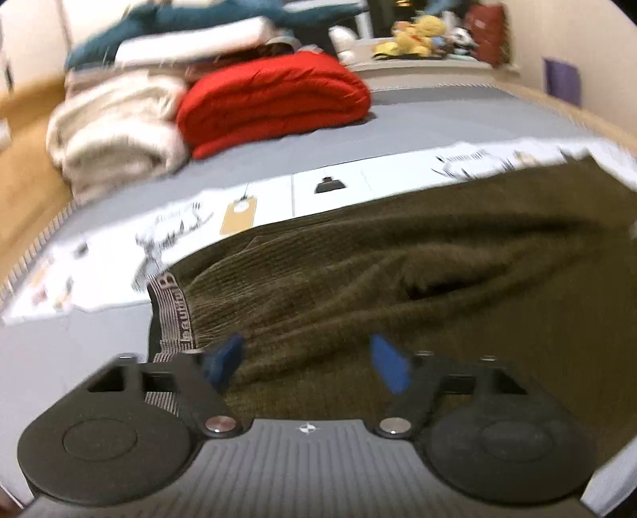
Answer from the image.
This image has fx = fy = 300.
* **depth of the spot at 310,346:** 245 millimetres.
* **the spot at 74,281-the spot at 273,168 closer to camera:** The spot at 74,281.
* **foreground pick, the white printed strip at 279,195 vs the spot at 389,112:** The white printed strip at 279,195.
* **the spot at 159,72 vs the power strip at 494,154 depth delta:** Not in view.
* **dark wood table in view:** False.
